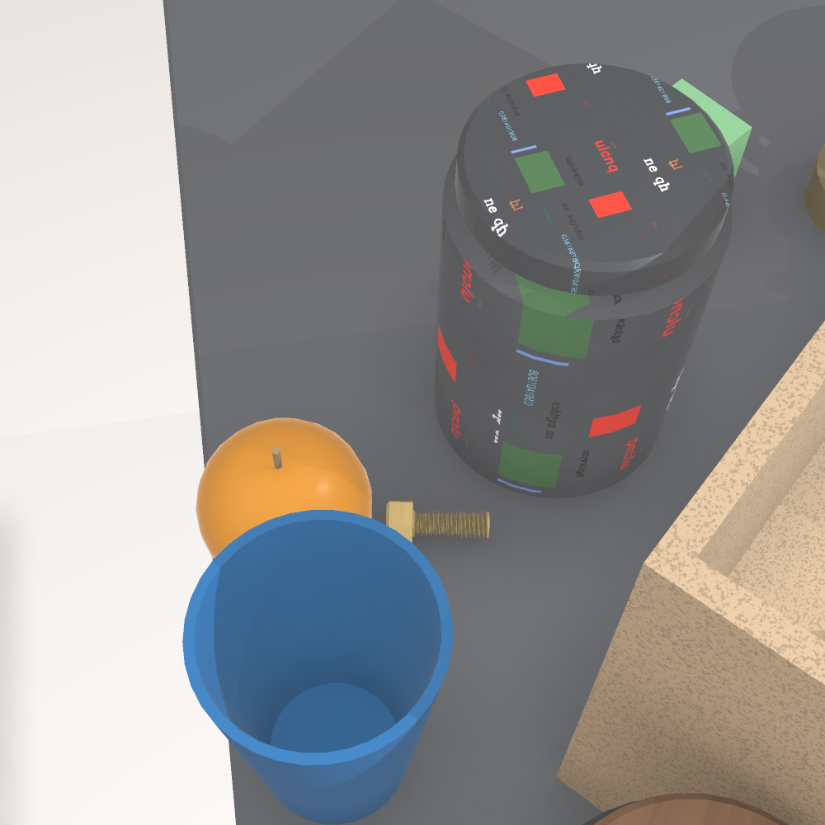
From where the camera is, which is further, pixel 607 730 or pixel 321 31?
pixel 321 31

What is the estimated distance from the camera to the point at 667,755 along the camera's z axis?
336mm

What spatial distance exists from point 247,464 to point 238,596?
2.72 inches

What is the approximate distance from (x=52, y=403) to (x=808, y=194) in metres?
0.876

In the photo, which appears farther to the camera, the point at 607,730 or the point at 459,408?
the point at 459,408

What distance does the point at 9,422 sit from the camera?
1221mm

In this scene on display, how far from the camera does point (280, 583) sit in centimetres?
36.2

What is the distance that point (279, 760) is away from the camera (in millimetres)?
307

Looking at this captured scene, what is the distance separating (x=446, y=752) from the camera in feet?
1.365

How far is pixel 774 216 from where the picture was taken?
538 mm

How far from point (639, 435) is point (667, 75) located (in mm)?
223

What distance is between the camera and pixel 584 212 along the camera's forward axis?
0.358 metres

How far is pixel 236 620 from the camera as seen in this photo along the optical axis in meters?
0.356

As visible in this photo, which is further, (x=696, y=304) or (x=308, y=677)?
(x=308, y=677)

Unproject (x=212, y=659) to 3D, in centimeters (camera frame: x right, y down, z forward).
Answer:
(-5.5, 6.7, 34.1)

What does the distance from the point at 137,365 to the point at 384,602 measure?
93.6cm

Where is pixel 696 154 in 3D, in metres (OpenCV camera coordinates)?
(0.084, -0.076, 0.370)
